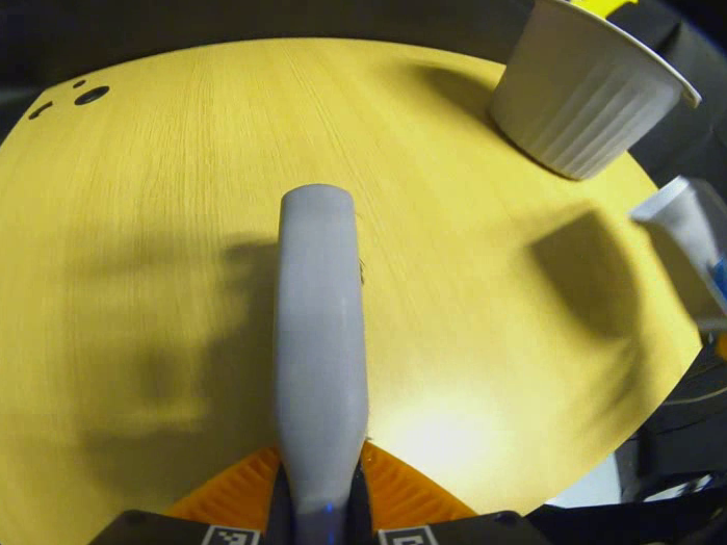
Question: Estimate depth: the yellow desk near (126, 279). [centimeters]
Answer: Roughly 16 centimeters

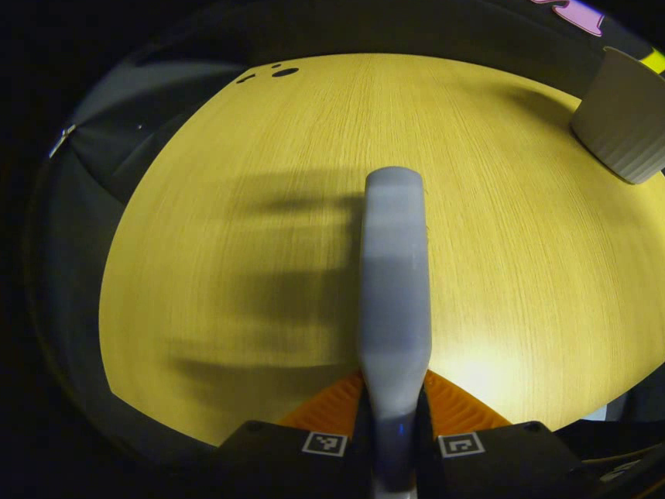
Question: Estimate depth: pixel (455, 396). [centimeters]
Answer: Roughly 8 centimeters

